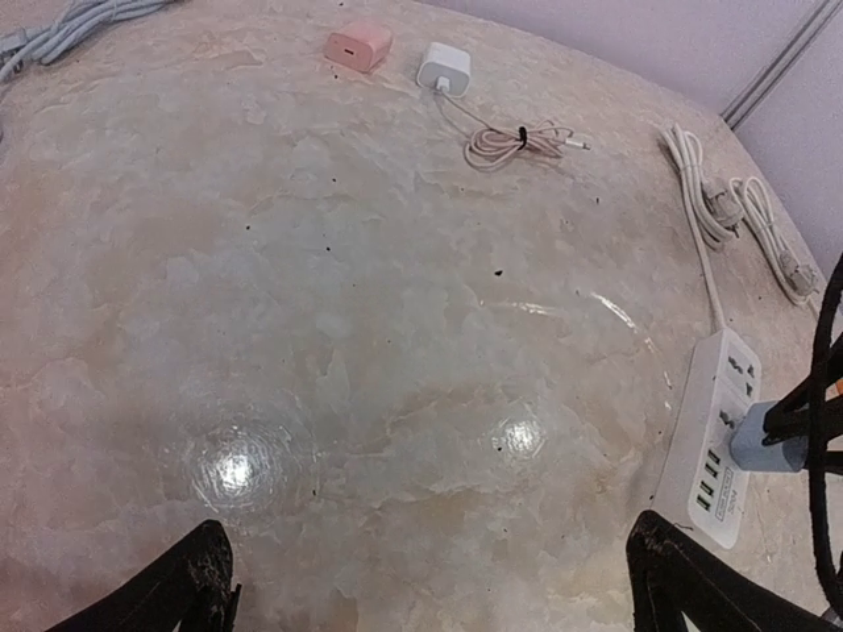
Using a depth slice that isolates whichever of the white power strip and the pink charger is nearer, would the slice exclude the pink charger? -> yes
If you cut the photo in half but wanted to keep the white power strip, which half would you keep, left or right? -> right
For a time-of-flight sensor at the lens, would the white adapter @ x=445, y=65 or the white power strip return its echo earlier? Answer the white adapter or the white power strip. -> the white power strip
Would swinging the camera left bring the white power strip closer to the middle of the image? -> no
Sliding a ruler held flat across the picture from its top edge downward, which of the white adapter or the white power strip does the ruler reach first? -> the white adapter
